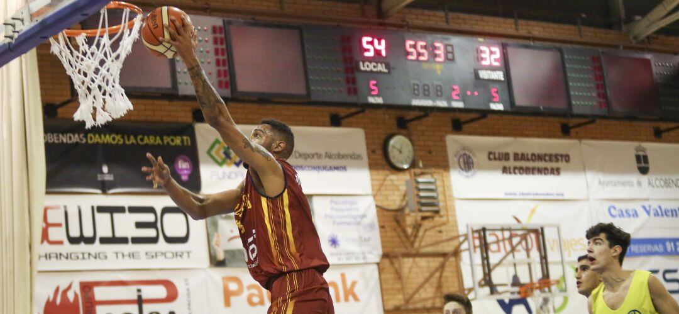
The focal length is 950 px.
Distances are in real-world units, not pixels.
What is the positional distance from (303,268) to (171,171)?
7844 mm

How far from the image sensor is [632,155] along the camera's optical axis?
17766mm

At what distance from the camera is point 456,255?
1536cm

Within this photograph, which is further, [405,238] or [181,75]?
[405,238]

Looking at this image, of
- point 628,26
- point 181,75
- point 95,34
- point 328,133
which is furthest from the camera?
point 628,26

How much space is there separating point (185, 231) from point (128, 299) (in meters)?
1.26

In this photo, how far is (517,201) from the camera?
1623cm

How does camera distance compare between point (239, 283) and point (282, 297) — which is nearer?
point (282, 297)

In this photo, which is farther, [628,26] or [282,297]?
[628,26]

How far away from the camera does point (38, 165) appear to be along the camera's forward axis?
34.9 ft

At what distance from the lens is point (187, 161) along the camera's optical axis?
1345 cm

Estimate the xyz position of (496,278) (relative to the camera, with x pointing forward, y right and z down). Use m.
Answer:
(14.89, 2.46, 1.90)

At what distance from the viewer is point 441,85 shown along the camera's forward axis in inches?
556

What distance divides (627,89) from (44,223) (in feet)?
31.0

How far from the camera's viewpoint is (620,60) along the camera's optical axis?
625 inches

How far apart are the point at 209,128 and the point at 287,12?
7.76 feet

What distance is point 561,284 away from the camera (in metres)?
15.5

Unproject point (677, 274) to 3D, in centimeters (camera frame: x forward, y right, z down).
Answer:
(1739, 619, 214)

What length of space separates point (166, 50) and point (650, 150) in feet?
45.3

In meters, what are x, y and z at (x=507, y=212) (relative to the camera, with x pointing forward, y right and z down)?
(16.02, 2.83, 0.93)

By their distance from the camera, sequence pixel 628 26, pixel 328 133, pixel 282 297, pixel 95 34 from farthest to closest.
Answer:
pixel 628 26
pixel 328 133
pixel 95 34
pixel 282 297

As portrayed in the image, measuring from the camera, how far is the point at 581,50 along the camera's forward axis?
51.0ft

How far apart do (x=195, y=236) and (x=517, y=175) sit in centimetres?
603
